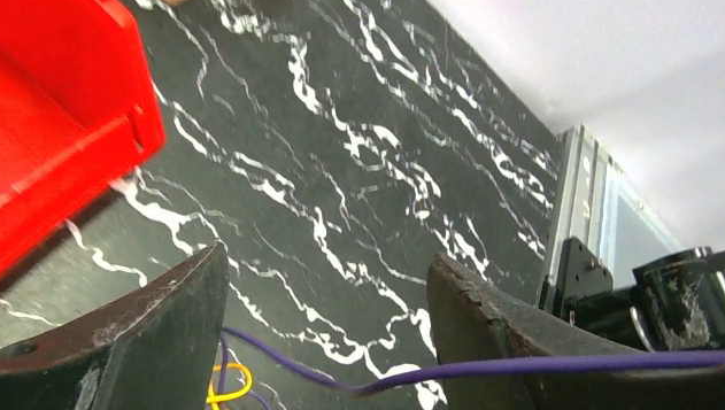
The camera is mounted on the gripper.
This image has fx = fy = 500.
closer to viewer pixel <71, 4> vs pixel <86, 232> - pixel <71, 4>
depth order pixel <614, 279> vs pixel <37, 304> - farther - pixel <614, 279>
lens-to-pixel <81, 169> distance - 20.3 cm
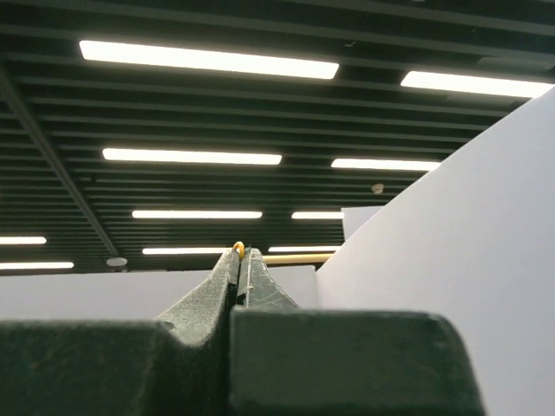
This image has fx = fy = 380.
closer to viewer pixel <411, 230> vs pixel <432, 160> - pixel <411, 230>
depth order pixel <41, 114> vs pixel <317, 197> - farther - pixel <317, 197>
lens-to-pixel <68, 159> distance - 205.5 cm
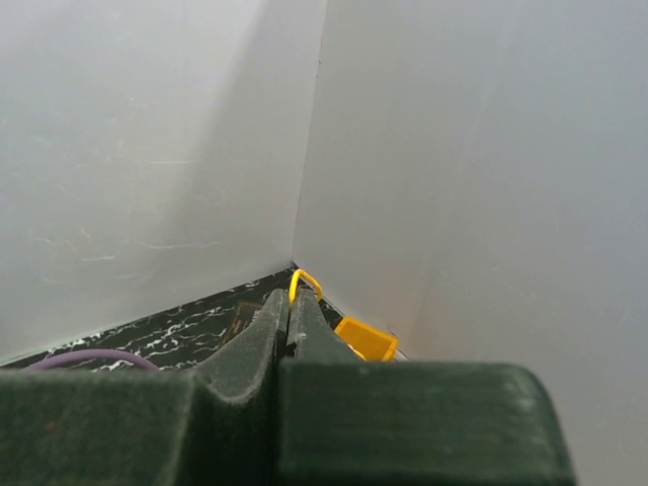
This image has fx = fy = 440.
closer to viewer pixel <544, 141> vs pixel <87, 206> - pixel <544, 141>
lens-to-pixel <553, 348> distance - 69.1 cm
